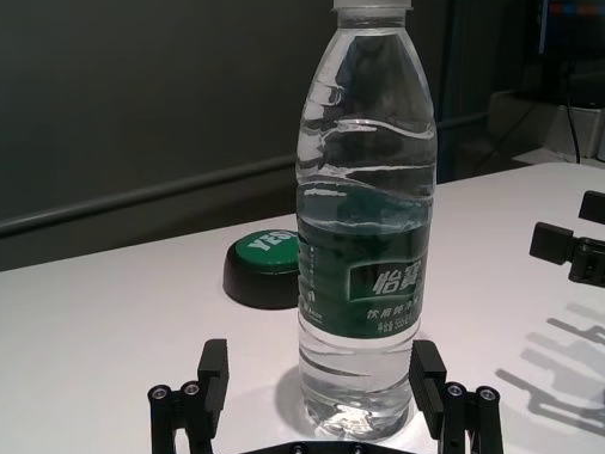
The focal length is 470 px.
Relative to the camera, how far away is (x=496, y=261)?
17.05 inches

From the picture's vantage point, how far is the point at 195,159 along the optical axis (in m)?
0.987

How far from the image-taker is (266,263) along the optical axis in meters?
0.363

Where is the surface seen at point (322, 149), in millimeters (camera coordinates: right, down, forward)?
(8, -33, 198)

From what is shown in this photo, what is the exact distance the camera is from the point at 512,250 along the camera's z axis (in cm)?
45.3

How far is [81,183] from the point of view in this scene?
2.855 feet

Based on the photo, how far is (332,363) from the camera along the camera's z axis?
0.769 ft

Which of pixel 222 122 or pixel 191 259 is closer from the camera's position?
pixel 191 259

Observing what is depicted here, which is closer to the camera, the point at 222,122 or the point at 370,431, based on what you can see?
the point at 370,431

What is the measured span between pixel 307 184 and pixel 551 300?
26.8 cm

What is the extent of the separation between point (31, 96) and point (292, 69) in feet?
1.729

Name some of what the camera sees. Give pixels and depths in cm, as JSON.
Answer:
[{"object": "bottle", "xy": [367, 215], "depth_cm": 20.1}]

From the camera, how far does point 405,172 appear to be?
0.640 feet

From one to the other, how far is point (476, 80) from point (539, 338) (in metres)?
1.206

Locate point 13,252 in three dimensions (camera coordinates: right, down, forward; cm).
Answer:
(-53.3, 4.7, 84.9)

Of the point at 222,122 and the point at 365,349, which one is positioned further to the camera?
the point at 222,122

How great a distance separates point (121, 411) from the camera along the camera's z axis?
0.886 feet

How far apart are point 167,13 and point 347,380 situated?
2.699 feet
